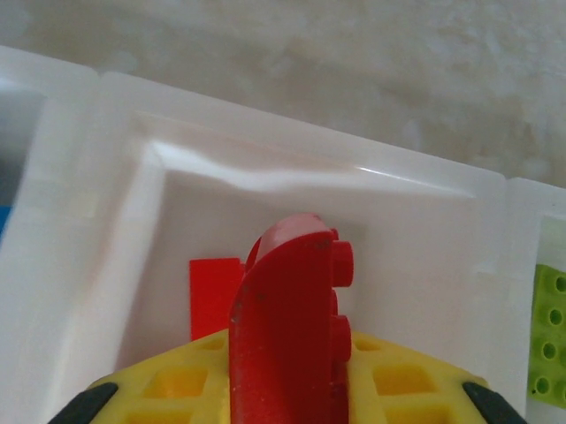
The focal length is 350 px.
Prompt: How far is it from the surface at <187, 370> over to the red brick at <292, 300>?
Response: Measured point to point, the surface at <187, 370> and the red brick at <292, 300> are 0.027 m apart.

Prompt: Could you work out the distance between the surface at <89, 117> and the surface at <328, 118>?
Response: The 3D distance between the surface at <89, 117> and the surface at <328, 118> comes to 0.125 m.

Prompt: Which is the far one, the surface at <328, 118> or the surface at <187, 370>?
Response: When the surface at <328, 118> and the surface at <187, 370> are compared by camera distance, the farther is the surface at <328, 118>.

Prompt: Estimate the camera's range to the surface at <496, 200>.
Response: The distance between the lens and the surface at <496, 200> is 0.105 m.

